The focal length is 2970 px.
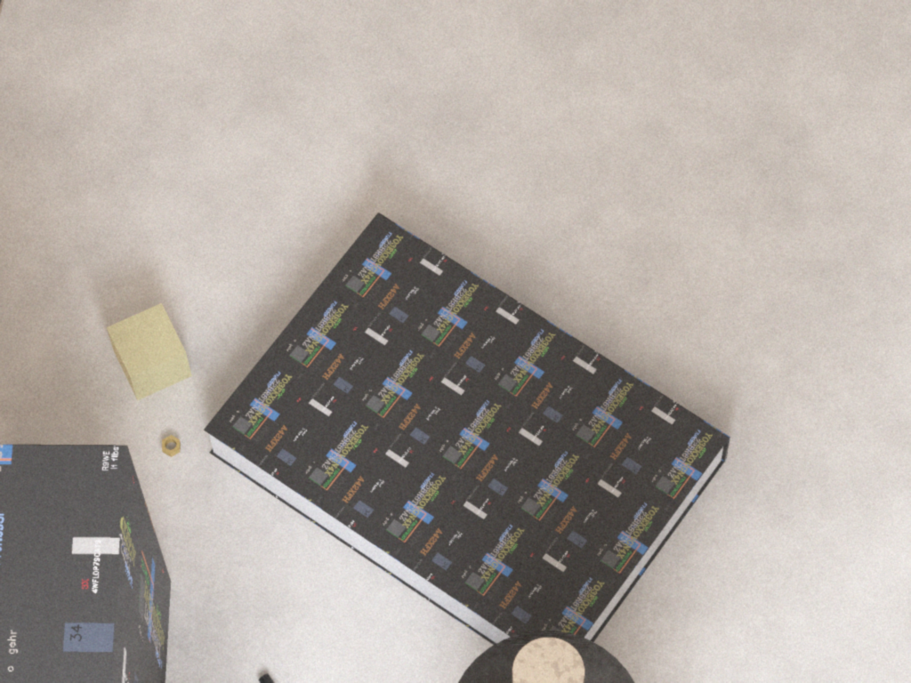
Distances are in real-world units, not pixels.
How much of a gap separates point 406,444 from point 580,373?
102 millimetres

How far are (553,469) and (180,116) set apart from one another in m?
0.315

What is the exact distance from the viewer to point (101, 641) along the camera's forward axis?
1364 millimetres

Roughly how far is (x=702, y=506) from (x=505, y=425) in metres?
0.116

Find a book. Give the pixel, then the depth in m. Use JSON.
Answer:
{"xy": [466, 442], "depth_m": 1.576}

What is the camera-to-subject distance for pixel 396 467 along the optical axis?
1.571 meters

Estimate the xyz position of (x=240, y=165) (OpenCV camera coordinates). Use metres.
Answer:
(-0.122, -0.100, 1.684)

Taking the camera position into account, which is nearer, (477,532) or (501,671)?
(501,671)

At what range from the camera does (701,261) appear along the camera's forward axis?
165.5 centimetres

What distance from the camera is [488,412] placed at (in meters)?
1.583

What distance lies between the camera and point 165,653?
1561 millimetres

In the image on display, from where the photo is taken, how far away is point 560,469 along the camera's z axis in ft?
5.149

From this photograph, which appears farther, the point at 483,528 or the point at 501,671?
the point at 483,528

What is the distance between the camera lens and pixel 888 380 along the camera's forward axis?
1623 mm

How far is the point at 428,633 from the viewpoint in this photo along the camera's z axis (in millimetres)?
1570

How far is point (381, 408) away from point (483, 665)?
1.002 ft

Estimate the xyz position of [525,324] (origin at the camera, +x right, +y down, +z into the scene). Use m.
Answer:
(0.038, -0.009, 1.604)
